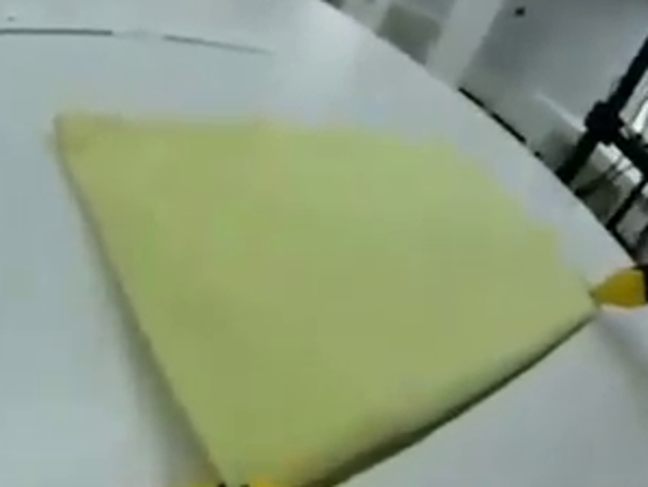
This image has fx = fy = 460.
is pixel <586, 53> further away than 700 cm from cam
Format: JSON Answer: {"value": false}
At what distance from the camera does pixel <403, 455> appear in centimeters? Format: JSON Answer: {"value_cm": 16.5}
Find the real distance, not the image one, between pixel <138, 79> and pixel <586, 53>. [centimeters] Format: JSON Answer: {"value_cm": 480.9}
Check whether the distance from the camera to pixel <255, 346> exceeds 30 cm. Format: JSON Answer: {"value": false}
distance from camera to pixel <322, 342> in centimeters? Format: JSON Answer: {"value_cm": 18.4}
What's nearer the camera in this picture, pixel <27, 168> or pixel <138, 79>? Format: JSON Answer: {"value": "pixel <27, 168>"}
